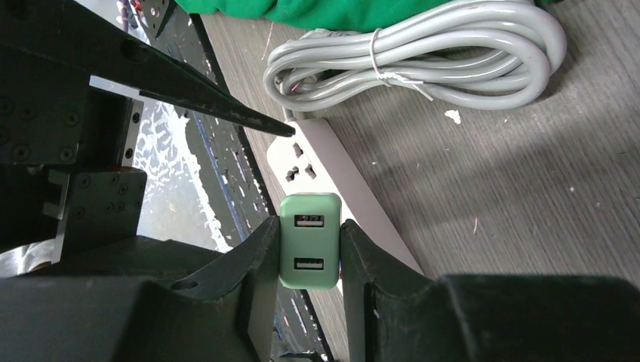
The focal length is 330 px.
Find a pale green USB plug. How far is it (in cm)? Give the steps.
Pixel: (309, 210)
Edges: (309, 288), (310, 193)
Apparent span = sqrt((310 - 309)^2 + (288 - 193)^2) = 95 px
Actual span: about 3.9 cm
Distance from the camera = focal length * actual span / apparent span = 330 * 3.9 / 95 = 13.5 cm
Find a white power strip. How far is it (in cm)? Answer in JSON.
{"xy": [309, 161], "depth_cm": 23.0}
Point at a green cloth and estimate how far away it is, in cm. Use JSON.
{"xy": [361, 15], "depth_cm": 19.3}
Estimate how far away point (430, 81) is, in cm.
17.0
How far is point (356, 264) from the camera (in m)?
0.093
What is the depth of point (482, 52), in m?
0.167
